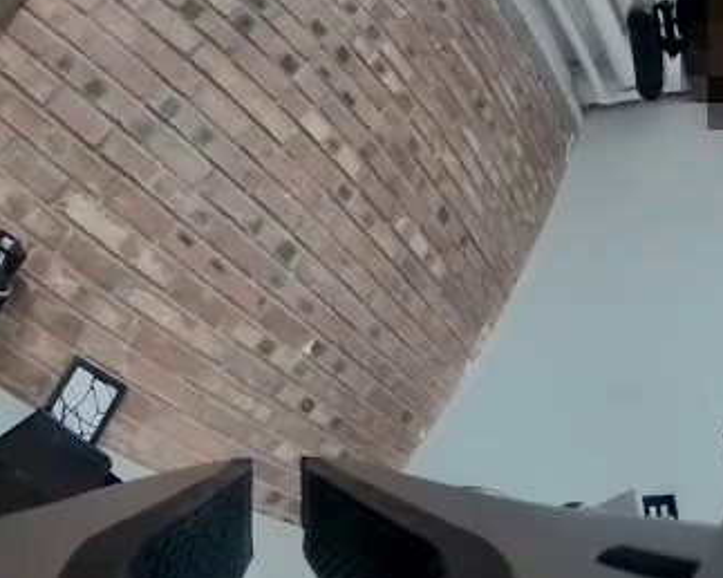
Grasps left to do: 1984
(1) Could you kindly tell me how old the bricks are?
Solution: I'm sorry, but I can't tell their age from the photo.
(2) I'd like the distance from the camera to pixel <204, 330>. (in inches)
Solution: 22.1
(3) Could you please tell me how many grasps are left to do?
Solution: There are 1984 grasps left to do.
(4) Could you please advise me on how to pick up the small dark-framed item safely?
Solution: Grip it gently by the edges of its frame and avoid pressing on the middle.
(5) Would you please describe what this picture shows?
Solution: It is a tilted view of a brick wall beside a plain pale surface, with a dark-framed item at the lower left and two gripper fingers with dark pads along the bottom.
